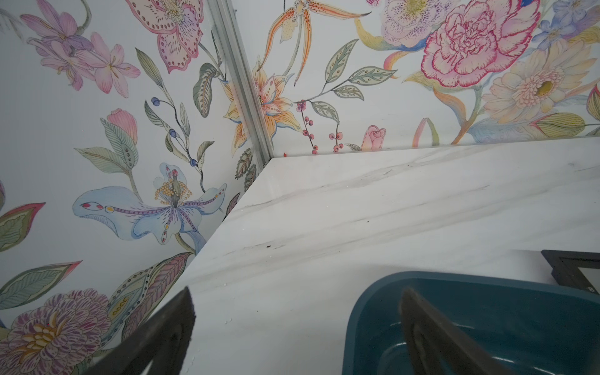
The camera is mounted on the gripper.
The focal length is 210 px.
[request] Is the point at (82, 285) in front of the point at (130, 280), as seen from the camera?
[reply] Yes
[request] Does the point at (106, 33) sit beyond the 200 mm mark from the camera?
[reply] Yes
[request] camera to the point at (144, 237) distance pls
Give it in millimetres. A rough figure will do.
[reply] 301 mm
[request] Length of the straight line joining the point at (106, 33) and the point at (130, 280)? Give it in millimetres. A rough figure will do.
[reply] 296 mm
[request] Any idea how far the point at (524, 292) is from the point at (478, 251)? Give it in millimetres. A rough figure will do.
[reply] 109 mm
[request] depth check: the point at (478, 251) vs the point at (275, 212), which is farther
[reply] The point at (275, 212)
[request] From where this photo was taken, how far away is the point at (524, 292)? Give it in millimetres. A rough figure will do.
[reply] 128 mm
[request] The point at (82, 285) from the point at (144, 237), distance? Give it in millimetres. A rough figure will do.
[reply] 77 mm
